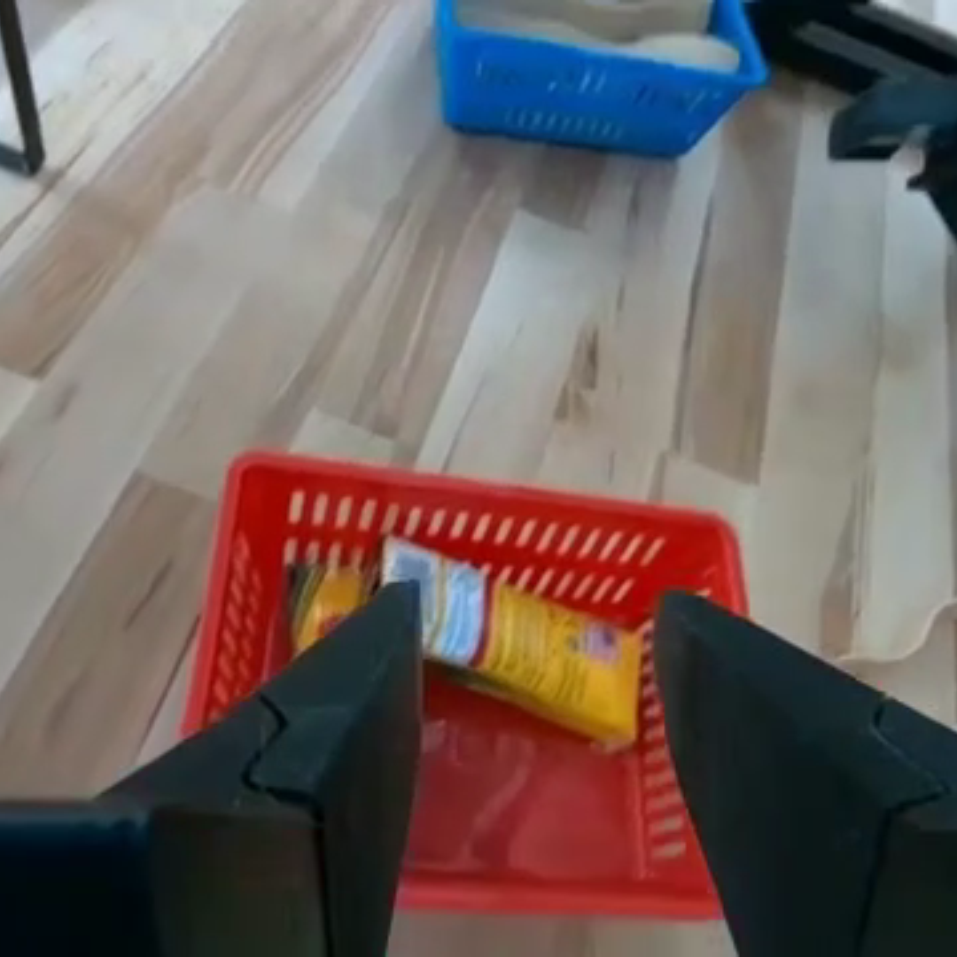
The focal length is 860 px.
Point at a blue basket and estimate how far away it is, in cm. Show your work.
Location: (532, 89)
Endpoints: (442, 78), (764, 78)
Size in the image = 764 - 442 = 322 px
Physical size ≈ 14.7 cm
Depth = focal length * physical size / size in the image = 860 * 14.7 / 322 = 39.3 cm
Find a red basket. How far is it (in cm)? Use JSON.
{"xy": [548, 822], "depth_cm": 26.2}
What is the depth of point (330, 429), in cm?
31.6
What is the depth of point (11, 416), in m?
0.290
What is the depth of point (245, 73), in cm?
40.0
